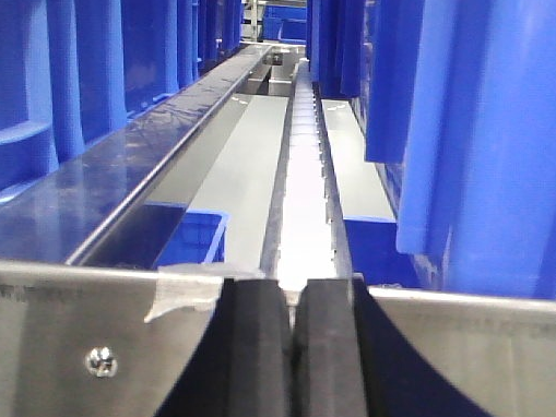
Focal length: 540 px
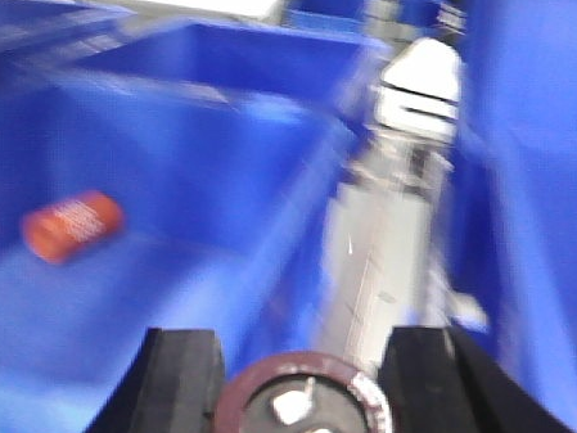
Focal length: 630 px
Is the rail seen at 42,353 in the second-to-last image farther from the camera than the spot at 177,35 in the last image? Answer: No
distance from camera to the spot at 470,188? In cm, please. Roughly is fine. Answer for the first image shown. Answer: 17
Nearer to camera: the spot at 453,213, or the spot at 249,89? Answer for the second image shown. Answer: spot at 453,213
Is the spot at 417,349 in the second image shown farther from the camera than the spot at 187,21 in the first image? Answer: No
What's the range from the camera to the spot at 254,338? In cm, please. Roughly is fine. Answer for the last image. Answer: 34
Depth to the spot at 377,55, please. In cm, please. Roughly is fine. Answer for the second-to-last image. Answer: 27
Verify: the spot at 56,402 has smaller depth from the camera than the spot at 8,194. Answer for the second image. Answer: Yes
